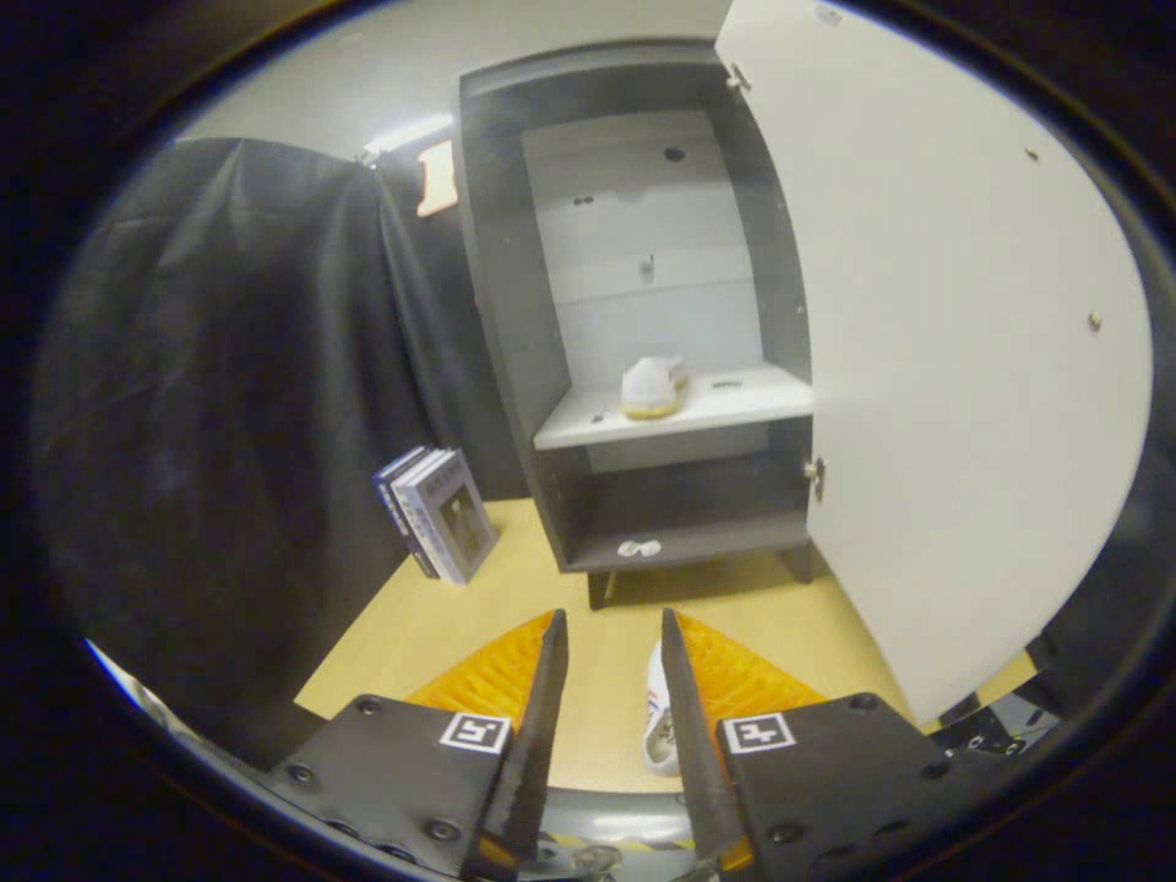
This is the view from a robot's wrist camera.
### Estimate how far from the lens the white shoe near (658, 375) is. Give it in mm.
The camera is 436 mm from the white shoe near (658, 375).

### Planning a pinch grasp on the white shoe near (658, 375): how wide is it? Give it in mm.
I'd put it at 68 mm.

